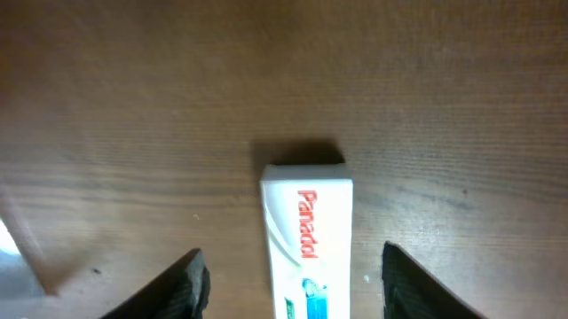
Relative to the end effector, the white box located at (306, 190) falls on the right.
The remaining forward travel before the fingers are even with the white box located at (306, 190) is 67 millimeters.
